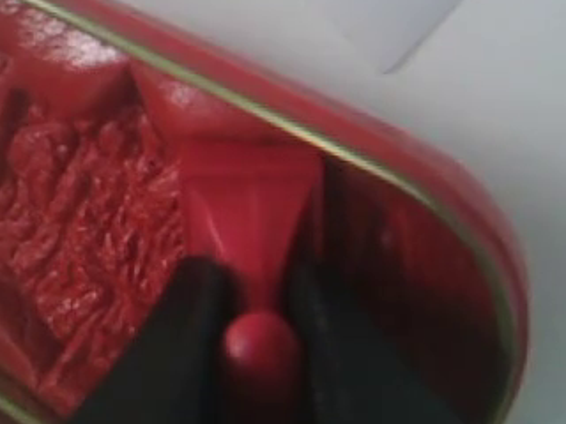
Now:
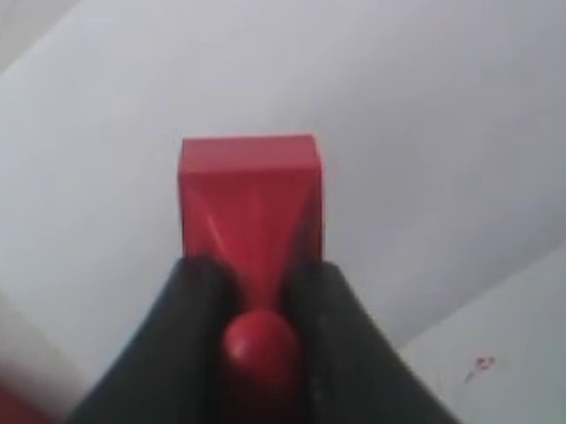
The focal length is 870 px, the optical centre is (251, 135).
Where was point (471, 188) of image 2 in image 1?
out of view
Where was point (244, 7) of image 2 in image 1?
out of view
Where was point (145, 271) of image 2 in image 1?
out of view
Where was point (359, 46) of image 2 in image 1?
out of view
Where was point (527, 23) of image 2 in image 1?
out of view
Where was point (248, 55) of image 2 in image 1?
out of view
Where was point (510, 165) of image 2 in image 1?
out of view
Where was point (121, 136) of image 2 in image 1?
out of view
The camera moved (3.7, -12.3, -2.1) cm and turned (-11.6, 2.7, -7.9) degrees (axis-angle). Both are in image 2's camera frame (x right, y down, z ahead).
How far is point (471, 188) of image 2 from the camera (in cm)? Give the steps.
Match in image 1: out of view, so can't triangulate
Estimated depth ≈ 17.9 cm
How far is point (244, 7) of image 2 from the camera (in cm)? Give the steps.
Match in image 1: out of view, so can't triangulate
Estimated depth ≈ 17.1 cm
